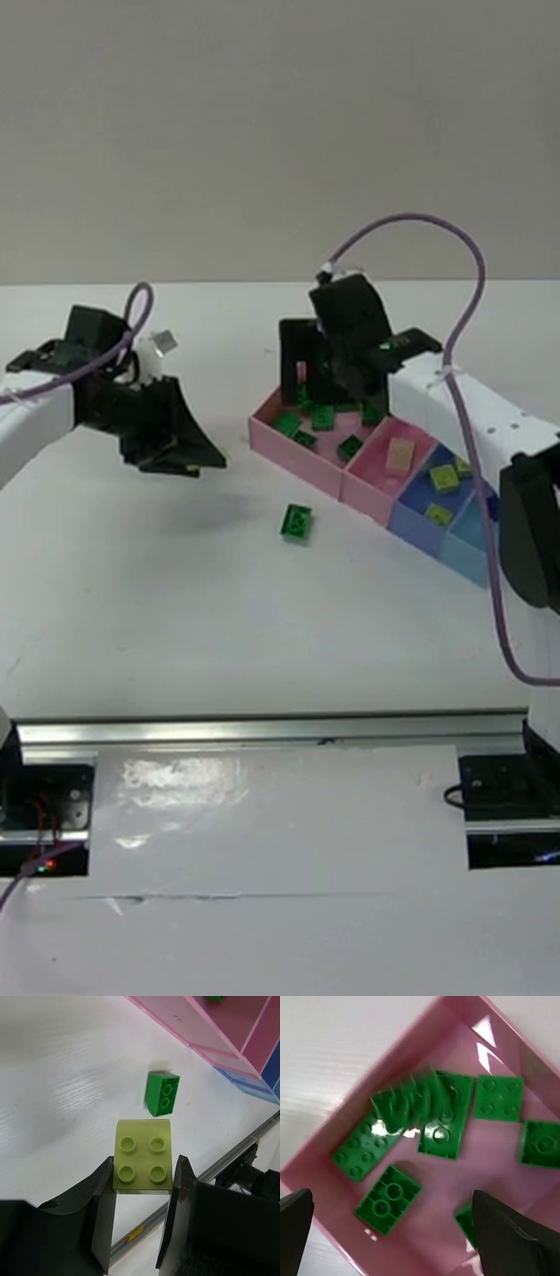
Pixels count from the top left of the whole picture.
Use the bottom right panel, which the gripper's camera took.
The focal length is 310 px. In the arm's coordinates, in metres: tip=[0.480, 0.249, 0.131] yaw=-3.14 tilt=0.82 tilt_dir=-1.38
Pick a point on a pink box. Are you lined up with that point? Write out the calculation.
Pink box: at (490, 1168)
Where the gripper would land if lowered straight down: (421, 1172)
Offset right in the image: about 0.054 m
Offset up in the image: about 0.005 m
Image right, in the arm's axes = (cos(yaw), sin(yaw)) = (cos(-3.14), sin(-3.14)) = (-1.000, -0.002)
Image up, in the arm's axes = (-sin(yaw), cos(yaw)) = (0.002, -1.000)
Move = offset right * image right + offset up * image up = 0.054 * (-1.000, -0.002) + 0.005 * (0.002, -1.000) = (-0.054, -0.005) m
Target = tip + move = (0.480, 0.249) + (-0.054, -0.005) = (0.426, 0.244) m
Length of the move = sqrt((-0.054)^2 + (-0.005)^2) = 0.054 m
Lined up (within 0.02 m)? 0.054 >= 0.02, so no
